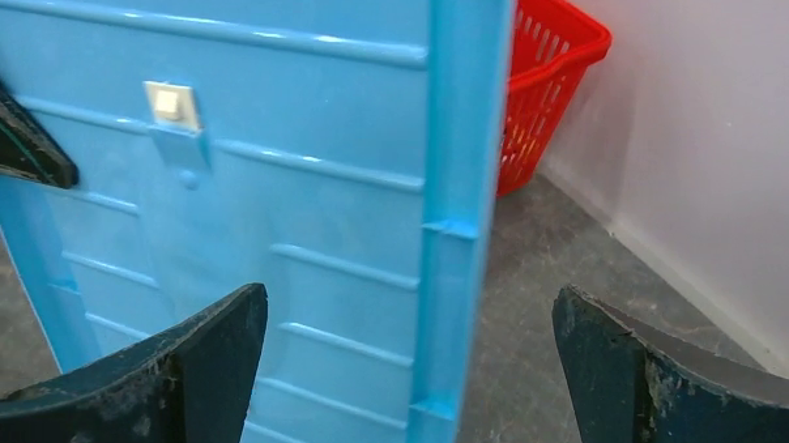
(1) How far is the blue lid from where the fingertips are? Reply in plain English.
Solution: The gap between the jaw tips and the blue lid is about 3.1 inches.
